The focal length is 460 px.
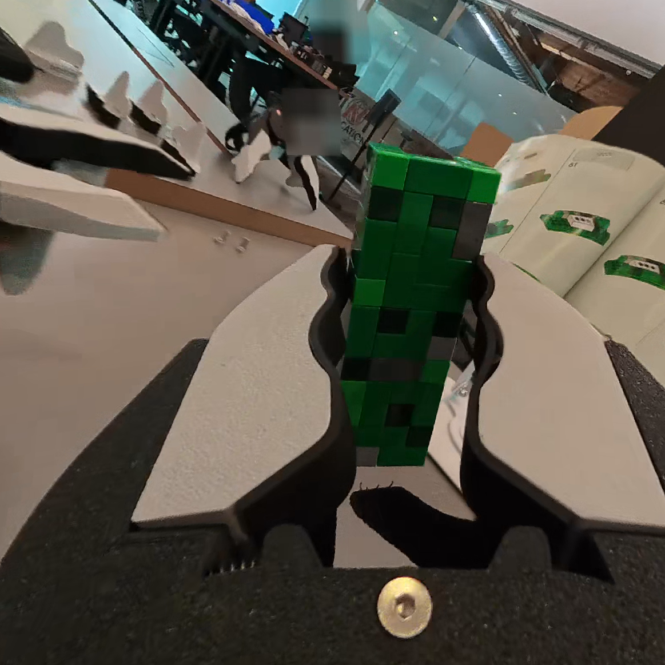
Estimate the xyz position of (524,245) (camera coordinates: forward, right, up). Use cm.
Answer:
(38.5, 17.5, 8.0)

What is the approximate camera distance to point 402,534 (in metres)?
0.159

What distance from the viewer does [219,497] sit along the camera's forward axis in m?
0.070

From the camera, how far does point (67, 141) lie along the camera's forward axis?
252 mm

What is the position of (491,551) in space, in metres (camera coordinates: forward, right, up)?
(0.125, 0.045, -0.059)

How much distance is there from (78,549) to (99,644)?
0.013 meters

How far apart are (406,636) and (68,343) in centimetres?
32.1

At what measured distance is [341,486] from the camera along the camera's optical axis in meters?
0.081

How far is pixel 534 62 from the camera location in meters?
3.971

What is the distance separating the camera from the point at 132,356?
34.3cm

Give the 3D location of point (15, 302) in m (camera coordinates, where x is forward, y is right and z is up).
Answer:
(0.328, -0.193, 0.022)

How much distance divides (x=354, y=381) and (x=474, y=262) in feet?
0.155

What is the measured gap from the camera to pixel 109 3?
4.206ft

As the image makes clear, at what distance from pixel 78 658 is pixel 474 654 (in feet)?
0.136

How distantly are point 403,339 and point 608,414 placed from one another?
0.063 m

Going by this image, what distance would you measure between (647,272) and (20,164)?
1.386 feet

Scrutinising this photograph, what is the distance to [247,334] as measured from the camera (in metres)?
0.098

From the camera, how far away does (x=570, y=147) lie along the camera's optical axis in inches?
16.71
